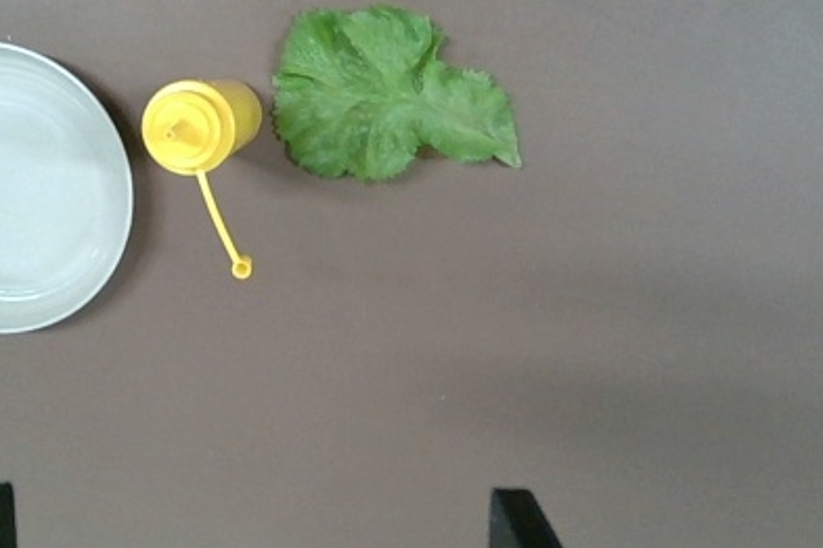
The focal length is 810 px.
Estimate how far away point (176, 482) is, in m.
0.60
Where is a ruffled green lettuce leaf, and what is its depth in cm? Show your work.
Position in the image: (390, 93)
Edge pixels: (274, 102), (497, 84)
Size in pixels = √((497 - 274)² + (102 - 84)²) = 224 px
Physical size ≈ 14.4 cm
Depth = focal length × physical size / size in pixels = 810 × 14.4 / 224 = 52.1 cm
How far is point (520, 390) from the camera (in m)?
0.56
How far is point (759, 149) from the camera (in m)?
0.52
